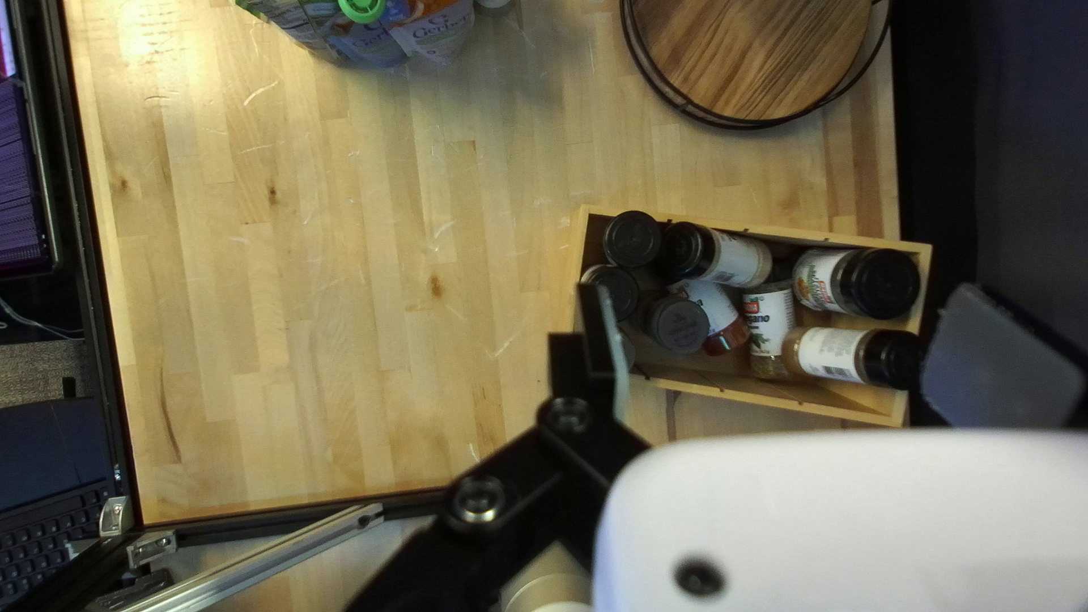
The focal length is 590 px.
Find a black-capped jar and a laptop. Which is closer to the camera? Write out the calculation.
Black-capped jar: at (855, 281), depth ~ 45.3 cm
Laptop: at (58, 487), depth ~ 76.6 cm
Compare the depths: 45.3 < 76.6
Closer to the camera: black-capped jar
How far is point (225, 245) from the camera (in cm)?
56.0
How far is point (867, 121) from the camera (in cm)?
58.2
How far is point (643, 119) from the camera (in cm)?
57.1
